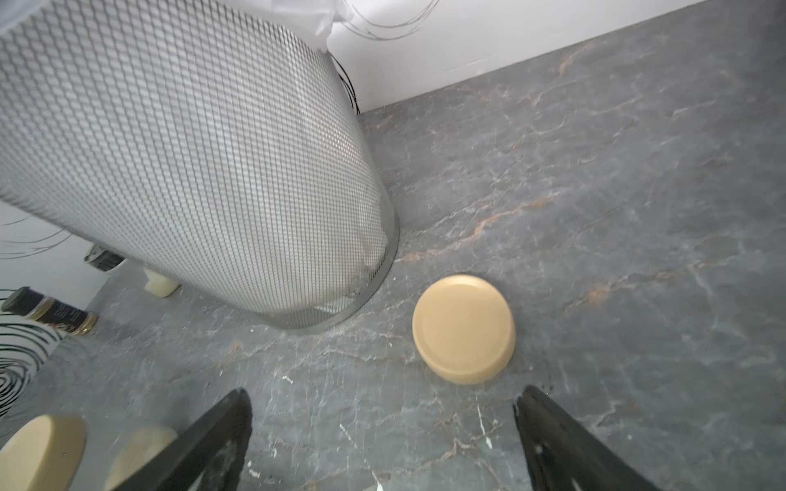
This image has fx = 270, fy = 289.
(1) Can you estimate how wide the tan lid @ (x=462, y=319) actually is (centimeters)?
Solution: 8.1 centimeters
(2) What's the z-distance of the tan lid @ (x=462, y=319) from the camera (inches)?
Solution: 9.0 inches
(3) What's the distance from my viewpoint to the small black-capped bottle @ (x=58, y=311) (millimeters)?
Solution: 471 millimeters
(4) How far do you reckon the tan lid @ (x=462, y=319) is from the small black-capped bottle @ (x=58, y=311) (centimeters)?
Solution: 67.2 centimeters
